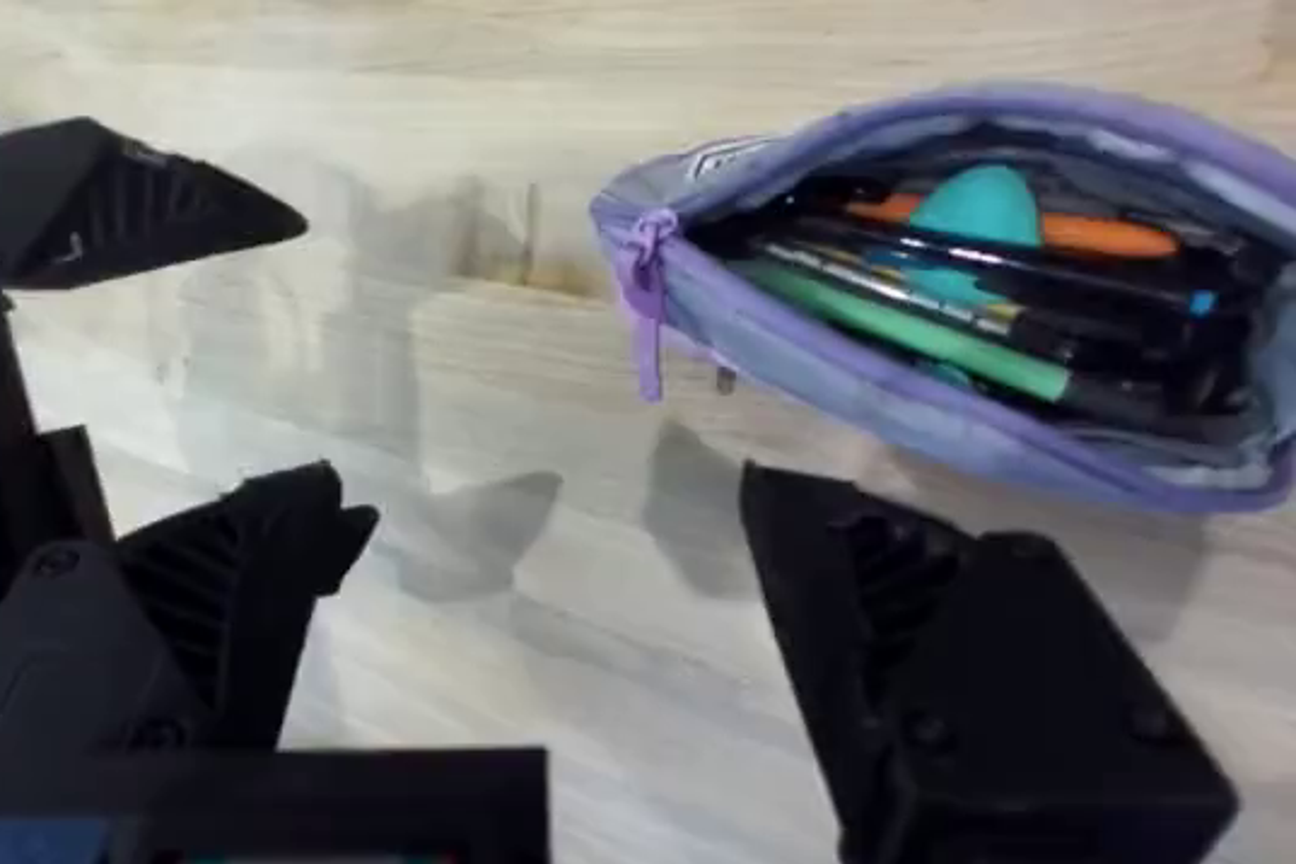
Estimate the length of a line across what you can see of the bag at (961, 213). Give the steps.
Physical size ≈ 9.5 cm
Opposite edges: (926, 452), (981, 84)
Size in the image = sqrt((981 - 926)^2 + (452 - 84)^2) = 372 px
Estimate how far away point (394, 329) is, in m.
0.436
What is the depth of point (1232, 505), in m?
0.218
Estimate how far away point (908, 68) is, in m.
0.319
